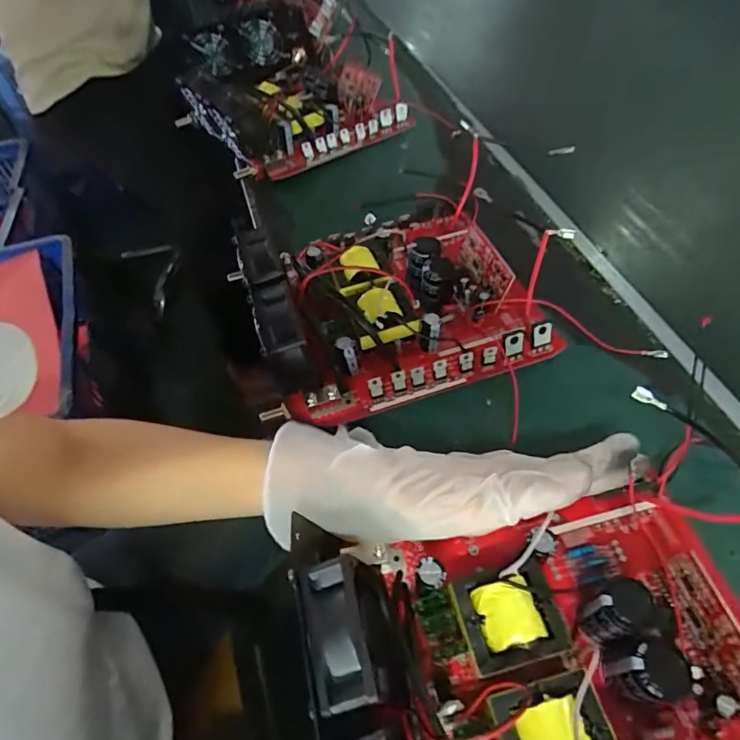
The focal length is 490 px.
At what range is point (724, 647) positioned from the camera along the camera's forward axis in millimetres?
225

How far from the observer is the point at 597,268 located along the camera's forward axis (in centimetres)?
41.9

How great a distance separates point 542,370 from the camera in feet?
1.163

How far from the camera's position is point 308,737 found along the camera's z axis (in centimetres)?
42.6

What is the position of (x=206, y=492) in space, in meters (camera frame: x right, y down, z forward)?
(-0.100, 0.075, 0.296)

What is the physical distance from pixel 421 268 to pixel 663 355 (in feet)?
0.609

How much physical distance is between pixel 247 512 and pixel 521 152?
53.2 cm

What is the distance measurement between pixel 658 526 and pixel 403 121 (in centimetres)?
45.2

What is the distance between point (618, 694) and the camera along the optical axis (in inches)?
9.24

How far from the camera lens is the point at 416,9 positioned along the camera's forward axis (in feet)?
2.127

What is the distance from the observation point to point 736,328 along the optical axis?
0.617 m

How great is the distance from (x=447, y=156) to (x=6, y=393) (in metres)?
0.427

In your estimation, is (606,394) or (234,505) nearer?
(234,505)

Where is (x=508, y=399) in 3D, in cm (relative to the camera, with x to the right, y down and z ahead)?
(9.7, 2.1, 34.1)

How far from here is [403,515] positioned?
244mm

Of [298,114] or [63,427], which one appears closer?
[63,427]

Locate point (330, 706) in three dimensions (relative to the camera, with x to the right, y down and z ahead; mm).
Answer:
(-16, 135, 194)

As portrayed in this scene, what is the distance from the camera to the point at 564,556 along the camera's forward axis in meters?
0.275

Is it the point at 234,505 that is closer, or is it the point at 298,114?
the point at 234,505

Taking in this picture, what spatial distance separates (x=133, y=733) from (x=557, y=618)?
0.295 meters

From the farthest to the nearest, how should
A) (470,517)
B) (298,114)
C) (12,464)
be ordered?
(298,114) > (12,464) > (470,517)

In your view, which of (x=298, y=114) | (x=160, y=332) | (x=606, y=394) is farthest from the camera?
(x=160, y=332)

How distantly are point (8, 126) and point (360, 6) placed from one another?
1.075 metres
